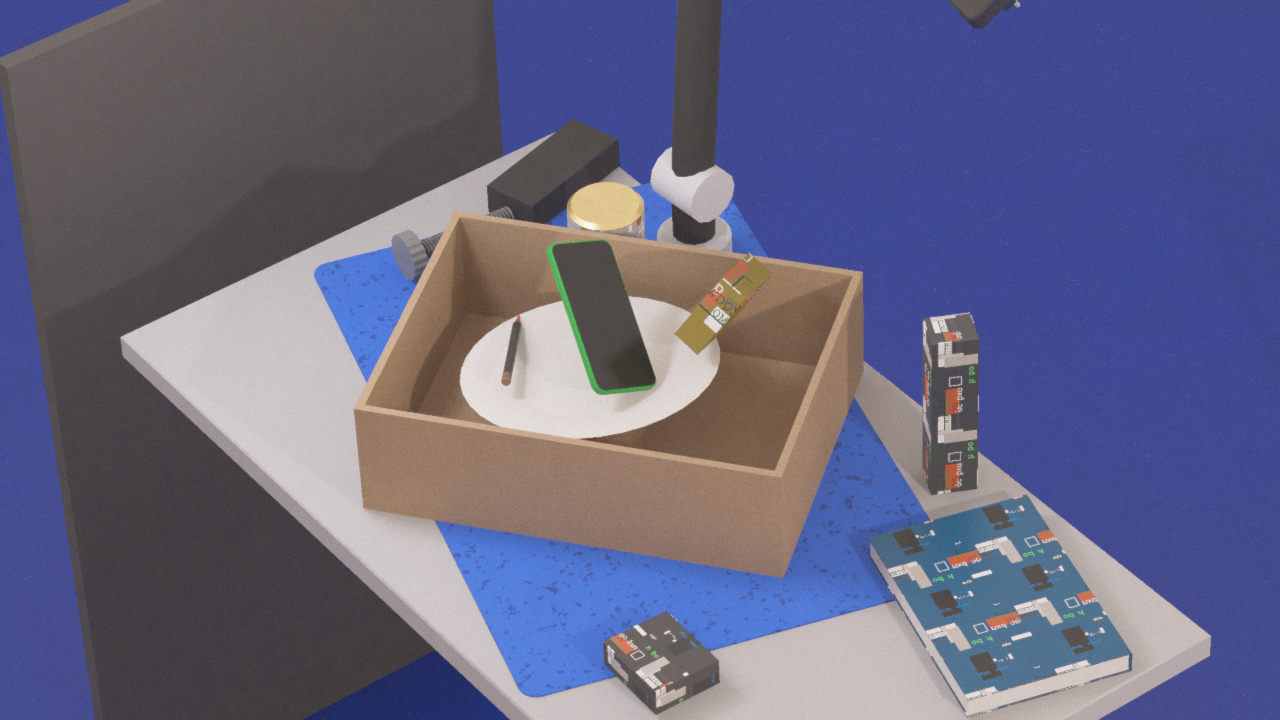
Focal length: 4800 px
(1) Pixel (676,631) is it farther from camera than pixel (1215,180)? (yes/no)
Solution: no
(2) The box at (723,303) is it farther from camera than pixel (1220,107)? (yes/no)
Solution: no
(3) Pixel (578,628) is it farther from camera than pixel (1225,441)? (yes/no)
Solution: no
